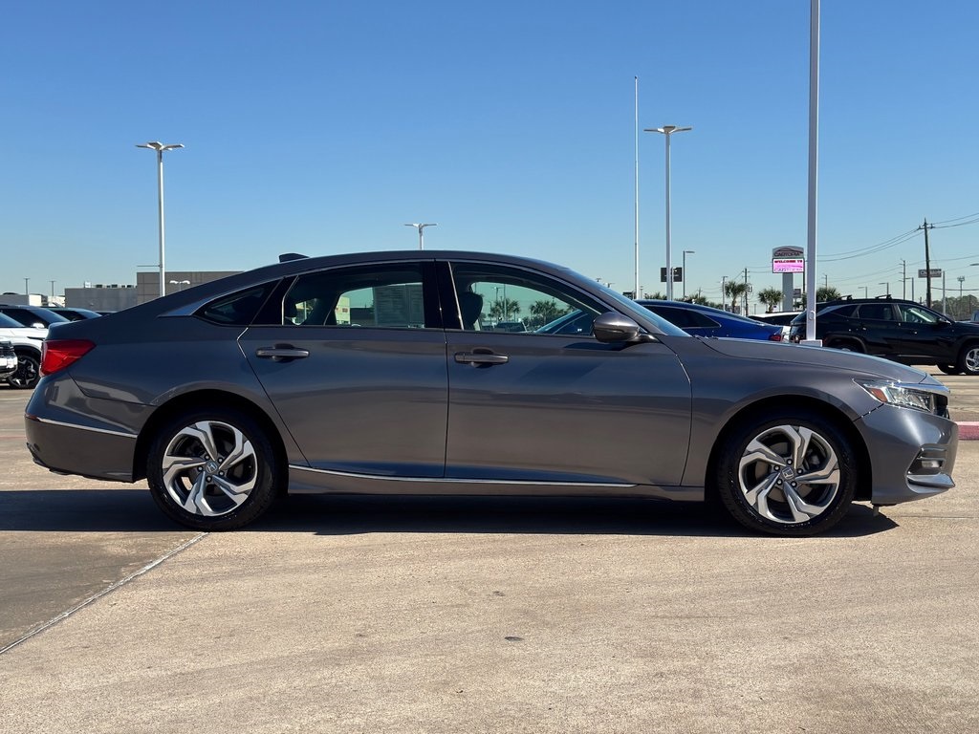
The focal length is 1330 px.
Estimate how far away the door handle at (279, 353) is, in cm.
654.0
